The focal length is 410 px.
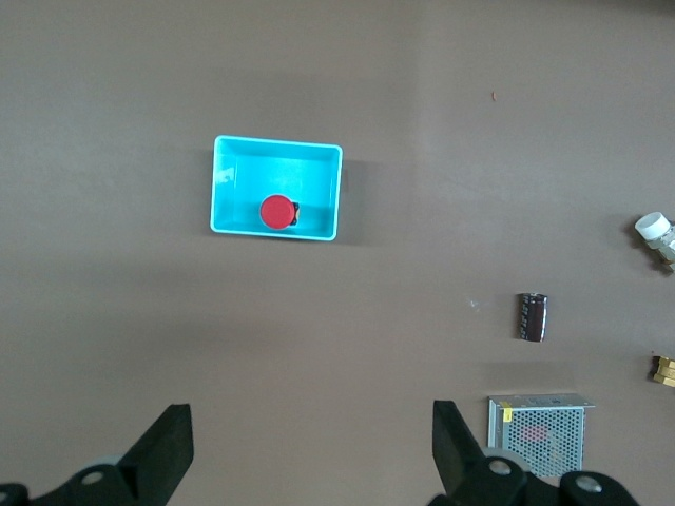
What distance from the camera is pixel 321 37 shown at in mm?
517

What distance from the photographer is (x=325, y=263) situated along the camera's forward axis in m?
0.545

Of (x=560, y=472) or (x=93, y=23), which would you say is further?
(x=560, y=472)

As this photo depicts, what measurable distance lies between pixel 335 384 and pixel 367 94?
0.388 m

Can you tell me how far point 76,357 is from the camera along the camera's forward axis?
1.782 ft

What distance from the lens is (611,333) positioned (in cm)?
56.8

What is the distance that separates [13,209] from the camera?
1.715 ft

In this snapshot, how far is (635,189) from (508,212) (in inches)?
6.99

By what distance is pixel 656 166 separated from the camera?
548mm

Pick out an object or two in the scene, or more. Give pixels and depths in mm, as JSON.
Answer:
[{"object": "red button", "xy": [277, 211], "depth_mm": 457}, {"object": "cyan box", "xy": [275, 142], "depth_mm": 463}]

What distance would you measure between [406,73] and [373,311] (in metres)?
0.315

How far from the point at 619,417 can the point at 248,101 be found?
0.675 meters

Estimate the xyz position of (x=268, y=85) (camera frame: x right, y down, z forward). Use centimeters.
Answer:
(-9.3, -22.0, 52.1)

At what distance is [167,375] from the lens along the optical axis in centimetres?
55.0

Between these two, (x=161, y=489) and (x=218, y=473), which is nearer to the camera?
(x=161, y=489)

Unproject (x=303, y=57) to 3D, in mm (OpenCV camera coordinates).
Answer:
(-48, -255, 519)

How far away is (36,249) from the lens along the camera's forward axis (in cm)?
52.8

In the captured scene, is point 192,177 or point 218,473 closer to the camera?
point 192,177
